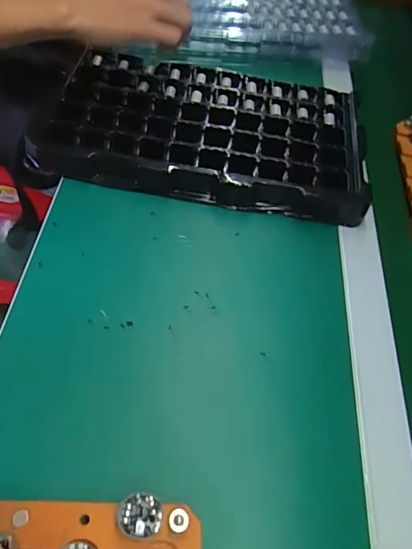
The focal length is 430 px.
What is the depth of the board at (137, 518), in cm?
27.5
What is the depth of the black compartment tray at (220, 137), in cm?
50.8
